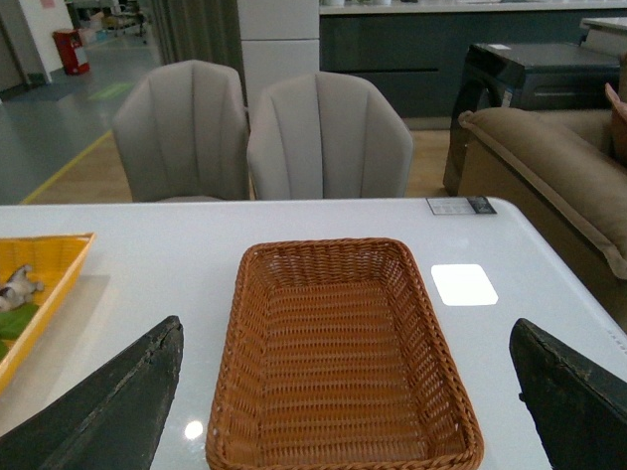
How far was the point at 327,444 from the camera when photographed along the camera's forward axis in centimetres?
39.8

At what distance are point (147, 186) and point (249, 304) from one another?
1097 millimetres

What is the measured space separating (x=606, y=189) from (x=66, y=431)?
3.989 ft

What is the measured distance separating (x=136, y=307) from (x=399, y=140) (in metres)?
0.78

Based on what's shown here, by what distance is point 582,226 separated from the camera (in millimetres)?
982

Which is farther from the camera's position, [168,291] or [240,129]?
[240,129]

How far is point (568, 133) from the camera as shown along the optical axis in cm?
130.6

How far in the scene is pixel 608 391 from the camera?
72 millimetres

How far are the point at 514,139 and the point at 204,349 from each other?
1.24m

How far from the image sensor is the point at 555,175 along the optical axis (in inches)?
43.90

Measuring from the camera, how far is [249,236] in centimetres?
74.3

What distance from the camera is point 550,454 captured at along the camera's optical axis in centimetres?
8.5

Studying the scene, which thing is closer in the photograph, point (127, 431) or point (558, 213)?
point (127, 431)

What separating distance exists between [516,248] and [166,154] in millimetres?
1194

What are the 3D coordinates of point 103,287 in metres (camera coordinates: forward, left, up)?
(0.625, 0.334, -0.084)

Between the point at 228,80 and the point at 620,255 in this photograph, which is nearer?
the point at 620,255

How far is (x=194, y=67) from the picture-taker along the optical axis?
1.33 meters

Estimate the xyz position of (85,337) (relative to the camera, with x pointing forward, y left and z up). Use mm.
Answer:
(539, 313, -141)

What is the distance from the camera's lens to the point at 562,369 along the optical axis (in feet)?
0.26

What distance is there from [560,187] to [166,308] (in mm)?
1058

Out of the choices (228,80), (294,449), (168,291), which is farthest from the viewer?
(228,80)

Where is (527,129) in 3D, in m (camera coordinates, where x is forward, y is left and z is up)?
(1.308, -0.709, 0.350)

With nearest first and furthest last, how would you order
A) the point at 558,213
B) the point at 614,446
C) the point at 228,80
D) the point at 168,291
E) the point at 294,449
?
the point at 614,446, the point at 294,449, the point at 168,291, the point at 558,213, the point at 228,80
